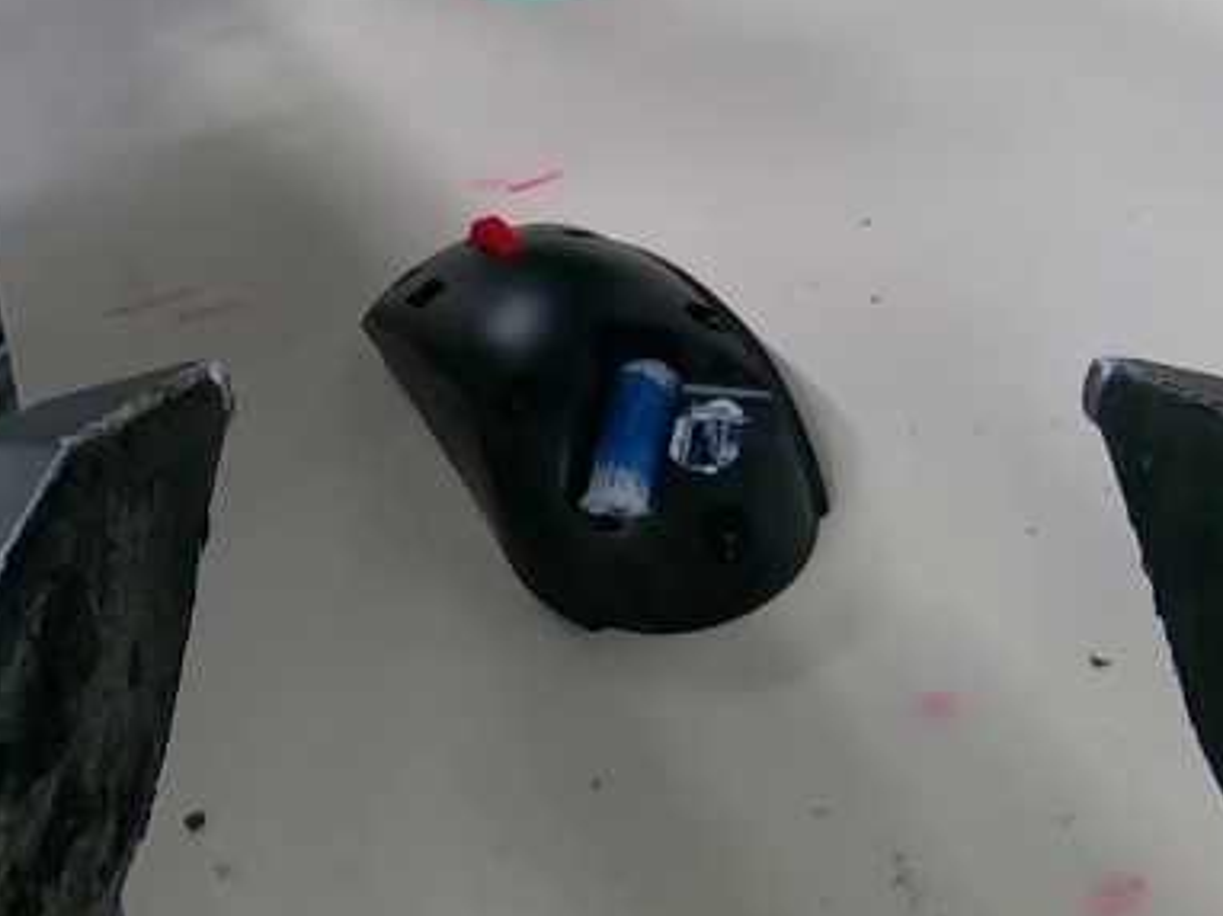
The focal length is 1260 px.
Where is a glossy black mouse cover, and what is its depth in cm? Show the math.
Pixel: (507, 334)
Edge pixels: (477, 503), (749, 335)
Span in pixels = √((749 - 477)² + (503 - 335)²) = 320 px
Physical span ≈ 5.8 cm
Distance from the camera = focal length × physical span / span in pixels = 1260 × 5.8 / 320 = 22.8 cm
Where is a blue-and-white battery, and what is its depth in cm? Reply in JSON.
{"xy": [648, 389], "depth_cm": 21.8}
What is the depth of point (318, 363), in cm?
27.4
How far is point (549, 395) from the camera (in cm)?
22.1
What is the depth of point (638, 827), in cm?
18.2
